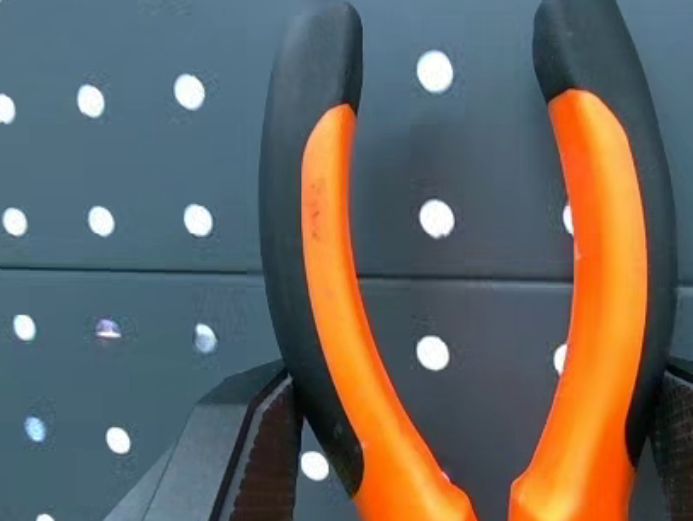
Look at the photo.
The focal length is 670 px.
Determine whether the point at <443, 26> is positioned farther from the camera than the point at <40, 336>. No
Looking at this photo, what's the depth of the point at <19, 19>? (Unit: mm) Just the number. 148
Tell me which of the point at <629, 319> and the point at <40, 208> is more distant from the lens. point at <40, 208>
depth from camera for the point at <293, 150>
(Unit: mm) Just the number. 87
